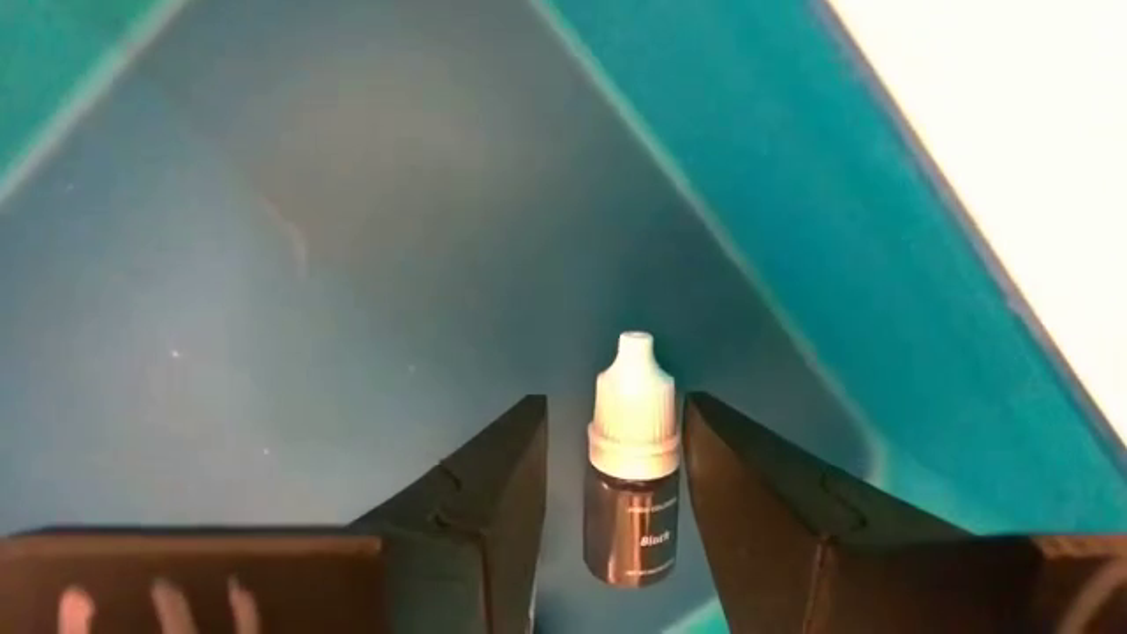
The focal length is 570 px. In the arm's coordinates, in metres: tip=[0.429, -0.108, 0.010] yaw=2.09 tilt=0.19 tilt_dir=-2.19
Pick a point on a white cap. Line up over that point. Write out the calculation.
White cap: pixel (631, 430)
Where the gripper would land: (620, 422)
Error right in the image: about 0.002 m
Error up in the image: about 0.001 m
Image right, in the arm's axes = (cos(yaw), sin(yaw)) = (cos(2.09), sin(2.09)) = (-0.496, 0.868)
Image up, in the arm's axes = (-sin(yaw), cos(yaw)) = (-0.868, -0.496)
Move = error right * image right + error up * image up = 0.002 * (-0.496, 0.868) + 0.001 * (-0.868, -0.496) = (-0.002, 0.001) m
Goal = tip + move = (0.429, -0.108) + (-0.002, 0.001) = (0.427, -0.107) m
Length of the move = sqrt((-0.002)^2 + 0.001^2) = 0.002 m
Lined up to begin with (within 0.02 m)? 0.002 < 0.02, so yes
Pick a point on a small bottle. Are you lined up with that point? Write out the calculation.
Small bottle: pixel (631, 483)
Where the gripper would land: (620, 422)
Error right in the image: about 0.002 m
Error up in the image: about -0.008 m
Image right, in the arm's axes = (cos(yaw), sin(yaw)) = (cos(2.09), sin(2.09)) = (-0.496, 0.868)
Image up, in the arm's axes = (-sin(yaw), cos(yaw)) = (-0.868, -0.496)
Move = error right * image right + error up * image up = 0.002 * (-0.496, 0.868) + (-0.008) * (-0.868, -0.496) = (0.006, 0.006) m
Goal = tip + move = (0.429, -0.108) + (0.006, 0.006) = (0.435, -0.102) m
Length of the move = sqrt(0.006^2 + 0.006^2) = 0.008 m
Lined up (within 0.02 m)? 0.008 < 0.02, so yes
